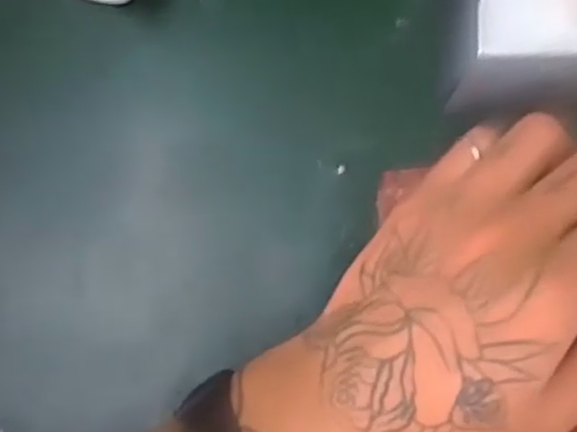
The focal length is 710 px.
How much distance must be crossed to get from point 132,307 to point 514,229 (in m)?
0.195

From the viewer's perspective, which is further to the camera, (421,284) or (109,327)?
(109,327)

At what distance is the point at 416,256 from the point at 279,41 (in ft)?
0.533

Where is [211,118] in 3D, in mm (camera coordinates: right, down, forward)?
(-38, -48, 362)

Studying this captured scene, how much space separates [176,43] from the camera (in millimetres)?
356

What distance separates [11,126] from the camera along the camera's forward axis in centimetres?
33.7

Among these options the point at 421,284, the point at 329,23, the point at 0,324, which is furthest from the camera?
the point at 329,23

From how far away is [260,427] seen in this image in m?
0.250

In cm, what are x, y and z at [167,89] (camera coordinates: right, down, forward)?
(-5.9, -6.1, 35.6)

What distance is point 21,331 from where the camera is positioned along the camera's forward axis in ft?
1.111

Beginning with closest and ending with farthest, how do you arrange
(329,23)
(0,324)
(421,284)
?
(421,284)
(0,324)
(329,23)

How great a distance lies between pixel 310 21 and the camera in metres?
0.370

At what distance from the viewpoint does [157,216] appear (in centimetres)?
35.6

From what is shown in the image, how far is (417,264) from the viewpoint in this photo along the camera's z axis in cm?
25.0

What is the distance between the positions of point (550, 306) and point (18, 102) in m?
0.252

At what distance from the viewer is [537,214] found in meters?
0.240

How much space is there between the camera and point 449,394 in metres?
0.235

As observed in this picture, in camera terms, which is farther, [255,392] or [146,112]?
[146,112]

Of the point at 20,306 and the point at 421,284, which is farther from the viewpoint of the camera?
the point at 20,306

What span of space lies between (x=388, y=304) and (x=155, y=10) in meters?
0.193

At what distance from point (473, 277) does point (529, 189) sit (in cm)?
3.9

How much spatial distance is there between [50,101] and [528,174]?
8.62 inches

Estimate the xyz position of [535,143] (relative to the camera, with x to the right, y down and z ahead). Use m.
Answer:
(0.089, -0.025, 0.256)
